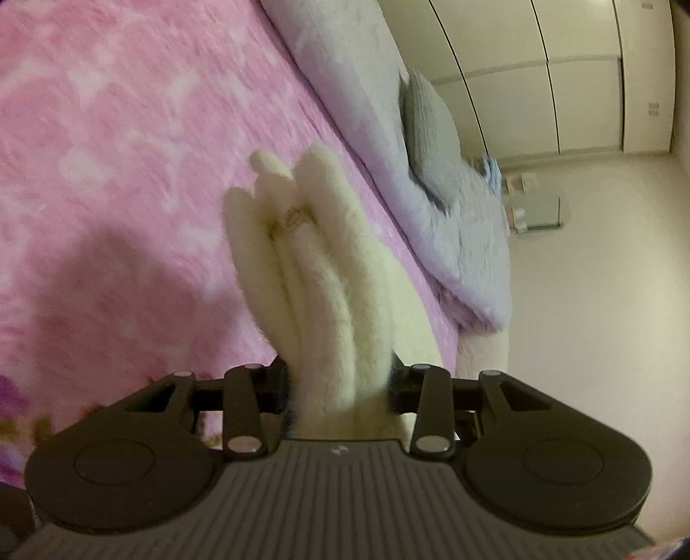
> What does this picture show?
It shows a black two-sided gripper with a fluffy cream-white fabric item above a pink patterned bed in a bedroom.
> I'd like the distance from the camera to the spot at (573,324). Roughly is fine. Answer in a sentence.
The distance between the lens and the spot at (573,324) is 1511 millimetres.
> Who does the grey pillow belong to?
I can't tell from the photo who owns the pillow.
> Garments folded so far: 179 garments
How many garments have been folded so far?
So far, 179 garments have been folded.
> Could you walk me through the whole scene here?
A black gripper is at a fluffy cream-white piece of fabric over a bed with a pink patterned sheet. A pale greyish quilt and a grey pillow lie further along the bed. Behind them are tall white cabinet doors, a plain pale wall and a few small items.
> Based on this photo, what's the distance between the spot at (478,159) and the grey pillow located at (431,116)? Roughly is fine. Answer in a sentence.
A straight line from the spot at (478,159) to the grey pillow located at (431,116) would be 1348 millimetres long.
